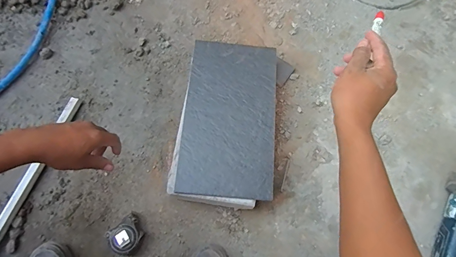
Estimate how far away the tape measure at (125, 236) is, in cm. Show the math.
Opposite edges: (109, 245), (139, 220)
Actual size ~ 8.9 cm
Apparent size = sqrt((139 - 109)**2 + (245 - 220)**2) = 39 px
Focal length ~ 320 px
Depth = focal length * actual size / apparent size = 320 * 8.9 / 39 = 73.0 cm
